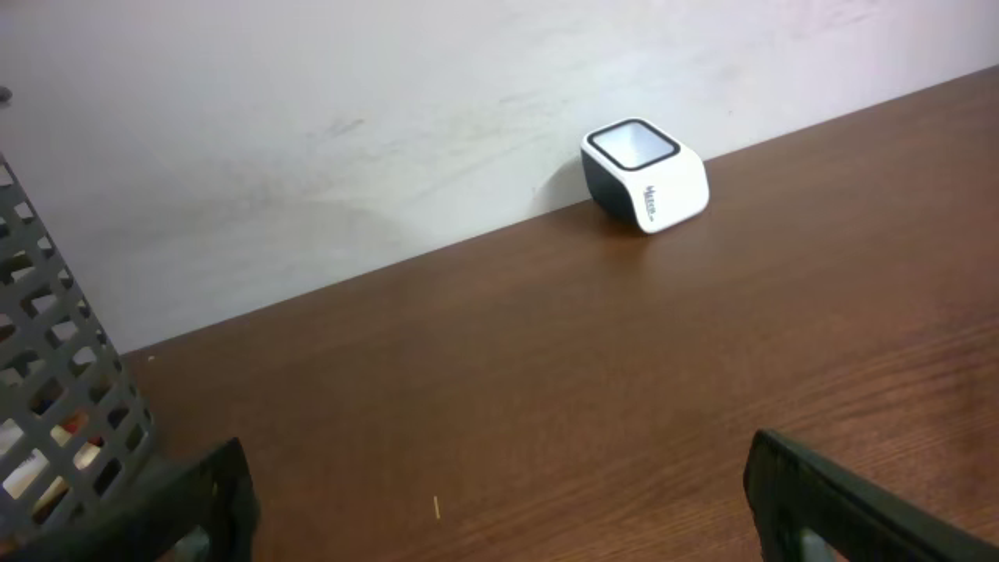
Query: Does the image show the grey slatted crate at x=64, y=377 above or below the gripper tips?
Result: Above.
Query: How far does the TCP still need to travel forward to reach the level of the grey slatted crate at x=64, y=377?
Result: 17.9 cm.
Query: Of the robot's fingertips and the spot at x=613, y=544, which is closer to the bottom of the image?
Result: The spot at x=613, y=544.
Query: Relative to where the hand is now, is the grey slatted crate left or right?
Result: Left.
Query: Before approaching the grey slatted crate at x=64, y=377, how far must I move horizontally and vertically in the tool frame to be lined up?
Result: Left: 26.8 cm, down: 11.5 cm.
